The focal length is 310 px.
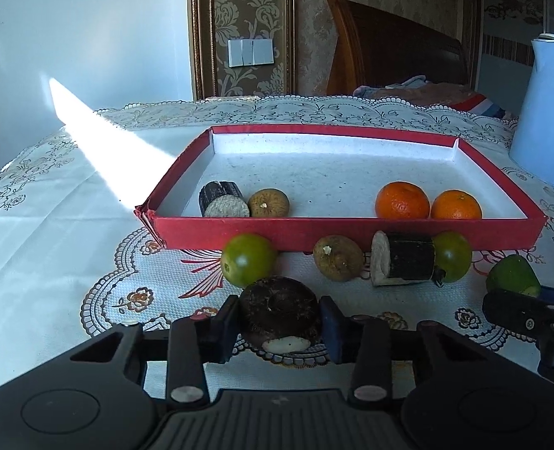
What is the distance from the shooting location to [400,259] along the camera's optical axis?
0.548ft

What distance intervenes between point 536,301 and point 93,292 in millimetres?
248

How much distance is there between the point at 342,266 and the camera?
178mm

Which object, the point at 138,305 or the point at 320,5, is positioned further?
the point at 320,5

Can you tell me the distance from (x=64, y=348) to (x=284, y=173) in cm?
25.1

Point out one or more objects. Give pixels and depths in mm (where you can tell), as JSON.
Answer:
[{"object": "brown longan", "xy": [268, 202], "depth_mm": 221}, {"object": "red tray", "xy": [345, 226], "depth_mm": 189}, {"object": "wooden headboard", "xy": [391, 45], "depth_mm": 1262}, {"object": "dark brown water chestnut", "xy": [278, 308]}]

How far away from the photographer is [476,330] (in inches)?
5.90

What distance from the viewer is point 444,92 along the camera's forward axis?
4.428 feet

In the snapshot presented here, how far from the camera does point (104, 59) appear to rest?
2.185 ft

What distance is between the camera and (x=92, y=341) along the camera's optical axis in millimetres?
79

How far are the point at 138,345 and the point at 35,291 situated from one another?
156 millimetres

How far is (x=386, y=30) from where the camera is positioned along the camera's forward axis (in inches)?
48.21

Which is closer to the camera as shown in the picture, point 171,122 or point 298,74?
point 171,122

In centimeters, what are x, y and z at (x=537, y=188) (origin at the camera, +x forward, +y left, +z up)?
(30.3, -34.3, 4.9)

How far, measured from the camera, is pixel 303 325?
0.130 meters

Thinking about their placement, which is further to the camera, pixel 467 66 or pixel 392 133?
pixel 467 66

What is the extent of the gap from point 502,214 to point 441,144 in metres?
0.130

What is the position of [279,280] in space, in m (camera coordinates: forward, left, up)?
(0.148, -0.001, -0.026)
